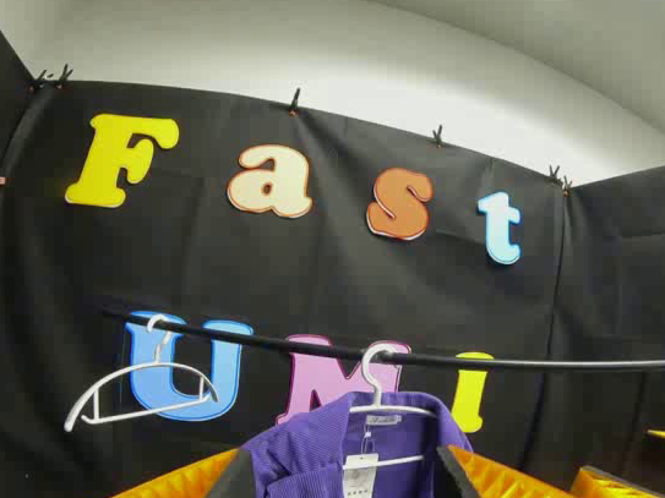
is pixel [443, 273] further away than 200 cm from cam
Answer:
No
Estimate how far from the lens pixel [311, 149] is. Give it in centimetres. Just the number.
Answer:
115.9
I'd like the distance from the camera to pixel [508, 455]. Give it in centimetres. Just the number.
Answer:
100.5
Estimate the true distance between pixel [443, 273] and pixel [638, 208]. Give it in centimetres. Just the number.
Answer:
66.1
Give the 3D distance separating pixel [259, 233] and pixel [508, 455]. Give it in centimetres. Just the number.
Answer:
110.9
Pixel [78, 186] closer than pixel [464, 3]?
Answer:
Yes
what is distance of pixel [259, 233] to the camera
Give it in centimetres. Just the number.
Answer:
104.5
